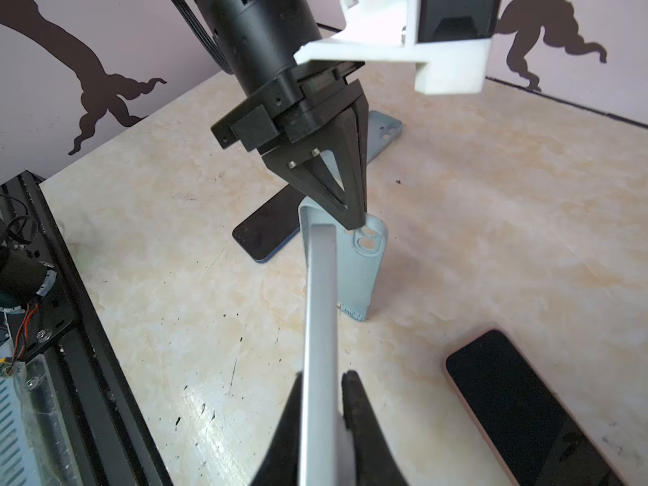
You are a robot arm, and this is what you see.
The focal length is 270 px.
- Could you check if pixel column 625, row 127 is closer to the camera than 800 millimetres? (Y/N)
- Y
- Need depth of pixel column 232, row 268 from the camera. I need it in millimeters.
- 370 millimetres
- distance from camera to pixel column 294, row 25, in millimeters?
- 142 millimetres
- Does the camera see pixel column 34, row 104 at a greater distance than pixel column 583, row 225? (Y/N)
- Y
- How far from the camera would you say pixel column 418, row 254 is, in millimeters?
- 341 millimetres
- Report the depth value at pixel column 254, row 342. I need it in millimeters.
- 317 millimetres
